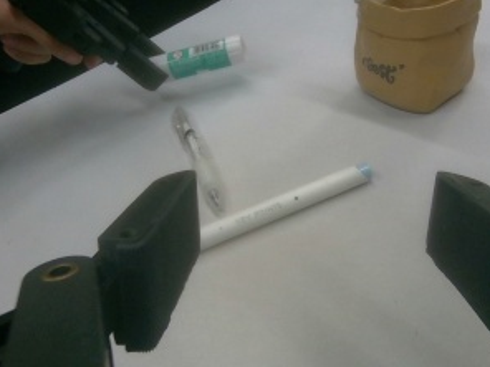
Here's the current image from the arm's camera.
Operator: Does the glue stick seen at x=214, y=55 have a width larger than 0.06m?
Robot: No.
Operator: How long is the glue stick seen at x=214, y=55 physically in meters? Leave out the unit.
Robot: 0.080
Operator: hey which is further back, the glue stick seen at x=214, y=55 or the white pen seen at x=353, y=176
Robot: glue stick
